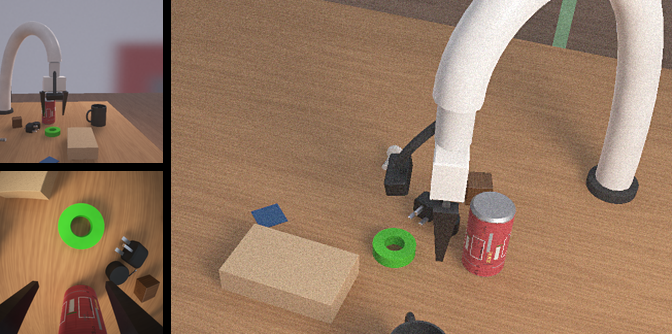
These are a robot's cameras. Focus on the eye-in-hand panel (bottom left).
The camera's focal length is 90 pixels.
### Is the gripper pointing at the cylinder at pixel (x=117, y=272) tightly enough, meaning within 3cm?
No

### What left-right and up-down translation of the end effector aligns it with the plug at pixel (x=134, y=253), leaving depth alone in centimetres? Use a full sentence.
Pointing the fingers straight at the plug at pixel (x=134, y=253) calls for a shift of 9.2cm to the right and 3.2cm up.

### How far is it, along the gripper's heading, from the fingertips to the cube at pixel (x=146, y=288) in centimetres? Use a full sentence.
Ignoring sideways offset, the cube at pixel (x=146, y=288) is ahead of the fingertips along the approach axis by 2.1cm.

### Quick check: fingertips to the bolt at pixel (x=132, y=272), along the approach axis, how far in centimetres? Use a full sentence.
The forward offset of the bolt at pixel (x=132, y=272) from the gripper's fingertips along the gripper's axis is 5.7cm.

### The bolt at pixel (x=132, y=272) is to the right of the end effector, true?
Yes

